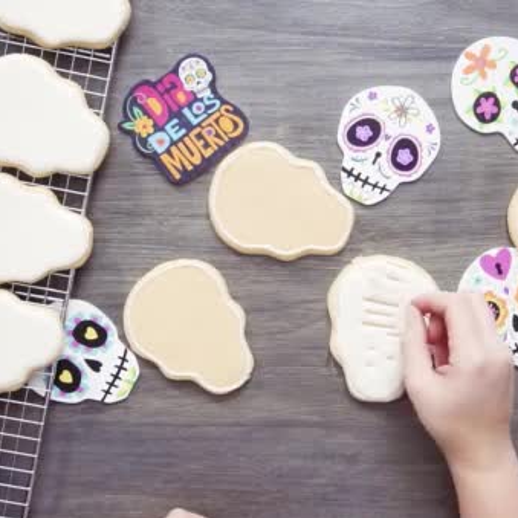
Jaw opening for the white paper sugar skull at 385,142? Use cm. A rough figure will do. Return JSON.
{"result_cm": 7}
In the real world, how long is the tan iced cookie at 277,205? Use cm. A rough figure will do. Return JSON.
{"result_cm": 9}
From end to end, how long is the cookie with beige icing at 373,323? Use cm. A rough figure will do. Return JSON.
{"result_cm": 9}
Teleop here, how wide is the tan iced cookie at 277,205 so I can set the jaws? Use cm. A rough figure will do. Return JSON.
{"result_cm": 6}
How much is the distance from the white paper sugar skull at 385,142 to the cookie with beige icing at 373,323? Use cm. A rough figure will do. Return JSON.
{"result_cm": 12}
